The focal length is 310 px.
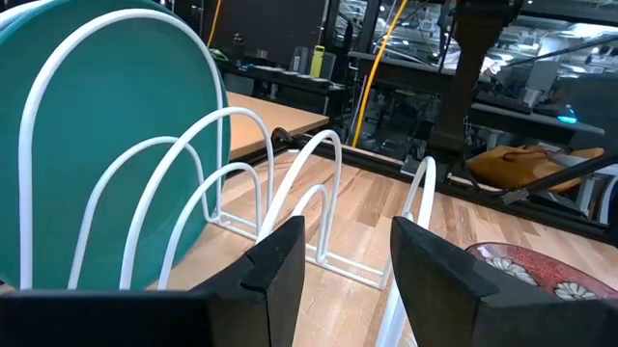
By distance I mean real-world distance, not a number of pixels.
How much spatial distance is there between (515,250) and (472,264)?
17.38 inches

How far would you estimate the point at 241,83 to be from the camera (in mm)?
2553

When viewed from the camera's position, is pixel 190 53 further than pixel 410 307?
Yes

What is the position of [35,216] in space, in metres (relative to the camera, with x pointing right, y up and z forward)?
(-0.173, -0.025, 0.194)

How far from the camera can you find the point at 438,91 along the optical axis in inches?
38.71

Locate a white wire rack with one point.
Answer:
[336, 173]

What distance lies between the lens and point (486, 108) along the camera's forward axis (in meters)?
0.944

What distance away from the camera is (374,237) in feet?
1.563

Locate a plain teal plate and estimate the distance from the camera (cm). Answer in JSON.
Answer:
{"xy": [96, 145], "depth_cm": 21.4}

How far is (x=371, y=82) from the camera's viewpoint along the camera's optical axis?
101.2 cm

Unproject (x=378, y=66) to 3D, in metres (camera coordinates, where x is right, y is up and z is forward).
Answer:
(0.216, 0.363, 1.020)

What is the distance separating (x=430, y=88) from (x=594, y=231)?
568 millimetres

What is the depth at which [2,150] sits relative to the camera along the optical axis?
171mm

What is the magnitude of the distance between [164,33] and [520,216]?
0.744m

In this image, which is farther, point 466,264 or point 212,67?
point 212,67

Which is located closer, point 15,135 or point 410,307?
point 410,307

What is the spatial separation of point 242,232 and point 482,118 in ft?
2.804

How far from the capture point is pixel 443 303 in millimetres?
67

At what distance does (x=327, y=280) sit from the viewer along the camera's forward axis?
14.31 inches
